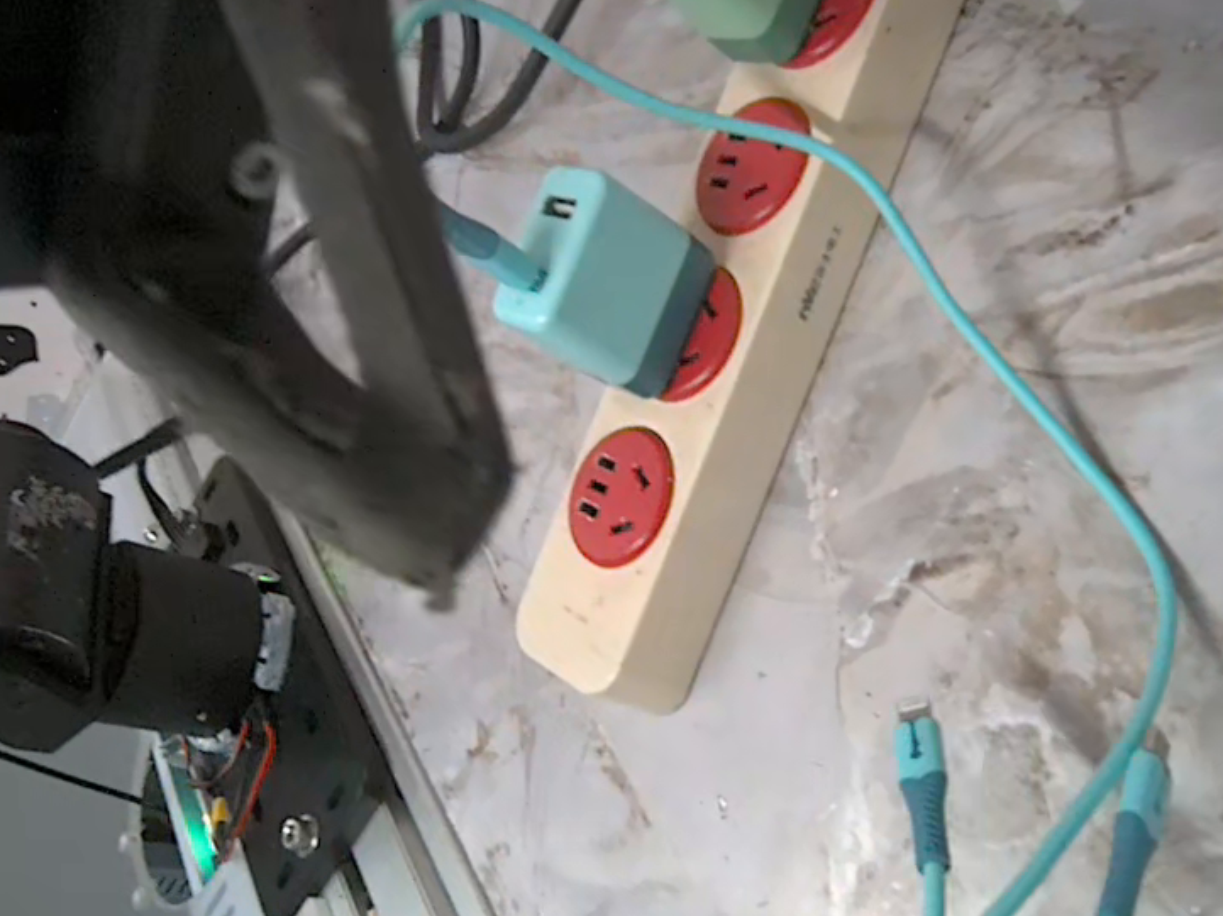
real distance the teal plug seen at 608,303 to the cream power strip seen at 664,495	48 mm
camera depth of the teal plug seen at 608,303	279 mm
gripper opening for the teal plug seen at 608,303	48 mm
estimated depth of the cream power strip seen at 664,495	294 mm
